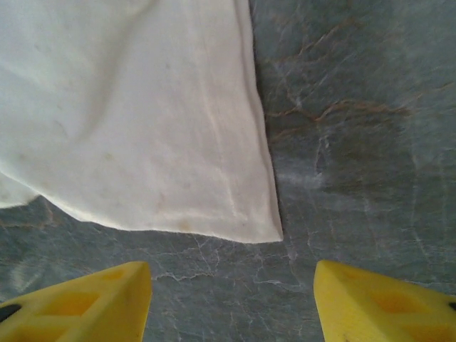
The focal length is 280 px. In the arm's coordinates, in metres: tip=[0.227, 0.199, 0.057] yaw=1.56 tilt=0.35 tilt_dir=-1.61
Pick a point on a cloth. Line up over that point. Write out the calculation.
Cloth: pixel (132, 121)
Spot straight below the gripper: (259, 214)
Error right in the image ≈ -0.063 m
Error up in the image ≈ 0.035 m
Image right, in the arm's axes = (cos(yaw), sin(yaw)) = (cos(1.56), sin(1.56)) = (0.011, 1.000)
Image up, in the arm's axes = (-sin(yaw), cos(yaw)) = (-1.000, 0.011)
Move = error right · image right + error up · image up = -0.063 · (0.011, 1.000) + 0.035 · (-1.000, 0.011) = (-0.036, -0.063) m
Target = tip + move = (0.227, 0.199) + (-0.036, -0.063) = (0.191, 0.136) m
Distance to move = √((-0.036)² + (-0.063)²) = 0.073 m
Lined up before moving (within 0.02 m)? 0.073 ≥ 0.02, so no
